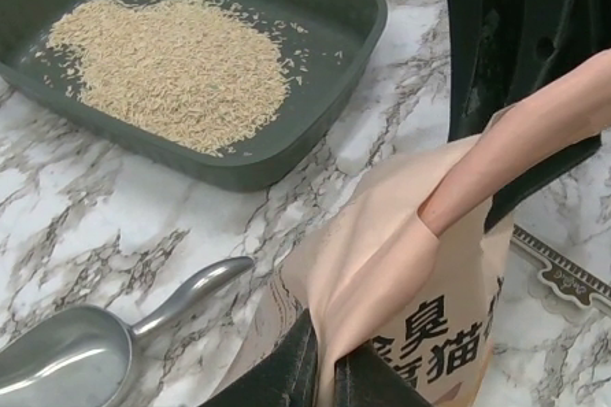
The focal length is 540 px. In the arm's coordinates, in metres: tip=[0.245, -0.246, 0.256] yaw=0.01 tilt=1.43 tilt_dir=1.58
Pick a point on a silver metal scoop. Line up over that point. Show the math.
Silver metal scoop: pixel (63, 354)
Where the gripper would land: (331, 324)
Gap right in the picture ≈ -0.204 m
Gap up in the picture ≈ 0.079 m (as if seen from straight overhead; perspective puts the point's pixel below the landing spot)
Picture right, in the arm's axes = (cos(yaw), sin(yaw)) = (cos(0.01), sin(0.01)) = (1.000, 0.010)
Picture up, in the arm's axes = (-sin(yaw), cos(yaw)) = (-0.010, 1.000)
Move = gap right · picture right + gap up · picture up = -0.204 · (1.000, 0.010) + 0.079 · (-0.010, 1.000) = (-0.205, 0.077) m
New position = tip + move = (0.245, -0.246) + (-0.205, 0.077) = (0.040, -0.169) m
Distance to move = √((-0.205)² + 0.077²) = 0.219 m
Lined up before moving (within 0.02 m)? 0.219 ≥ 0.02, so no
